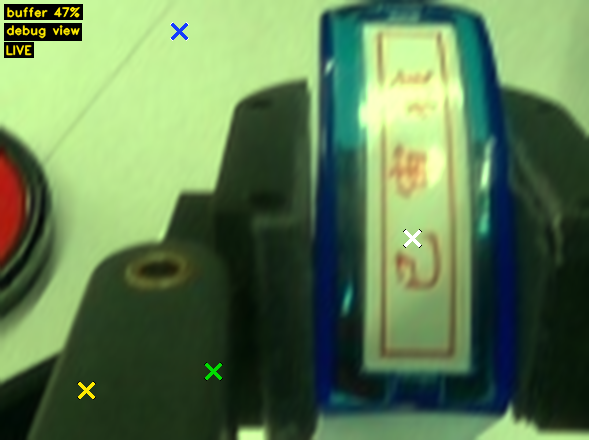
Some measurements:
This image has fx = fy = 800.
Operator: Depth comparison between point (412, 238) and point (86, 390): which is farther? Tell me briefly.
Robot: Farther: point (412, 238)
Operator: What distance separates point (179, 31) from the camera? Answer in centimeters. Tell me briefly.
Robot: About 27.5 cm.
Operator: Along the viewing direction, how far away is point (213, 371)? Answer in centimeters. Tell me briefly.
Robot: Looks like 6.7 cm.
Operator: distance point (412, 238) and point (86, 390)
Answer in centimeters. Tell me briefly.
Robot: Somewhere around 4.4 cm.
